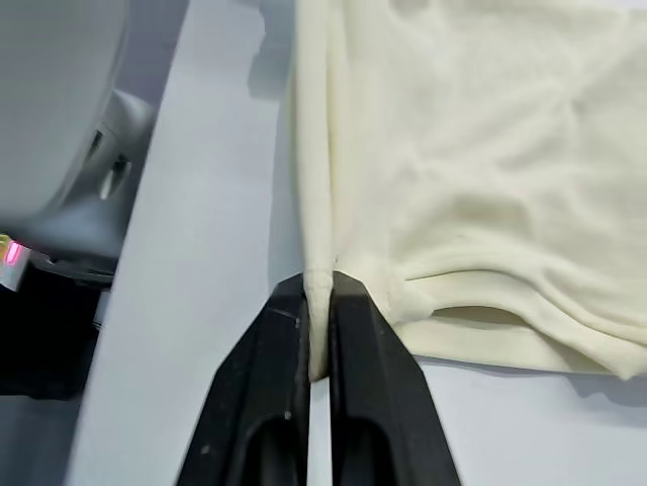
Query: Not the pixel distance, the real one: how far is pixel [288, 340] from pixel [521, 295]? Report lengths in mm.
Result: Approximately 118 mm.
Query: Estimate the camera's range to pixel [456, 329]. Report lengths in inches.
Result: Roughly 5 in.
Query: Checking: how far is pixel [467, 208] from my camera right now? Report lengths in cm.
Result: Around 14 cm.
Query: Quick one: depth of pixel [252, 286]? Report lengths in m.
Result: 0.15 m or so.
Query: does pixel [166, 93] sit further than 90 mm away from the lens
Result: yes
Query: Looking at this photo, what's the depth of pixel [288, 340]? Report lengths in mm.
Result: It's roughly 64 mm from the lens.
